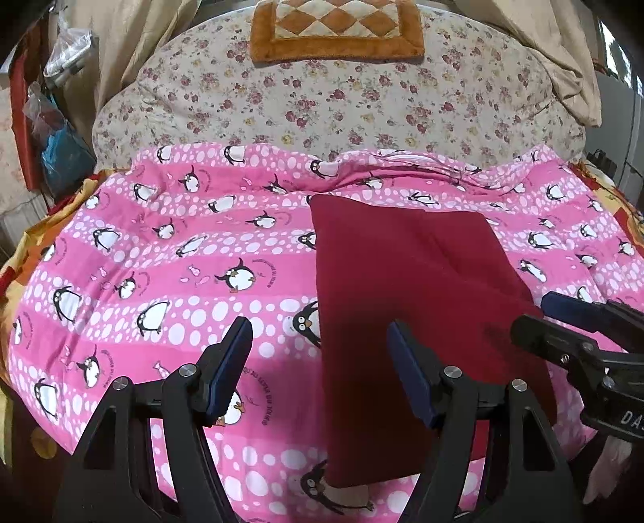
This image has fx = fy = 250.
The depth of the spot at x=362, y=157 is 412 mm.
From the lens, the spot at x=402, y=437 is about 110 mm away.
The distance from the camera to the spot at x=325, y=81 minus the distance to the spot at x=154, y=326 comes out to 210 mm.
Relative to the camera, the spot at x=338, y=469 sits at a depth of 107 mm.
